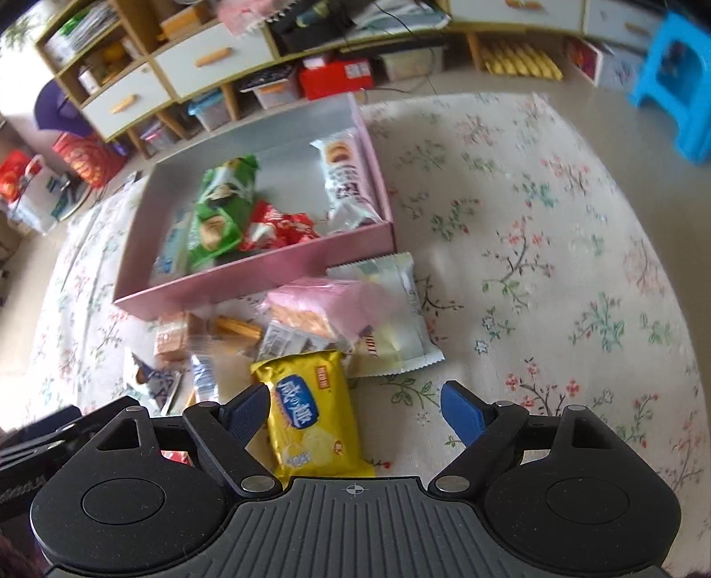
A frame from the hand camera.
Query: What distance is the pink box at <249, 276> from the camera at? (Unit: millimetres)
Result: Roughly 244 millimetres.
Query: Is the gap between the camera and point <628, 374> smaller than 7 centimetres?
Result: Nope.
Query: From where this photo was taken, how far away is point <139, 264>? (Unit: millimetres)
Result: Roughly 284 millimetres.
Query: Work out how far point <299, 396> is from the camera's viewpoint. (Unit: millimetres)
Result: Roughly 195 millimetres.
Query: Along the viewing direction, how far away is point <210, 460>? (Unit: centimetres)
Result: Roughly 6.5 centimetres.
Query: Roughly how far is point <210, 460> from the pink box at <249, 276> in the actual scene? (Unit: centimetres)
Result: Roughly 19.5 centimetres.
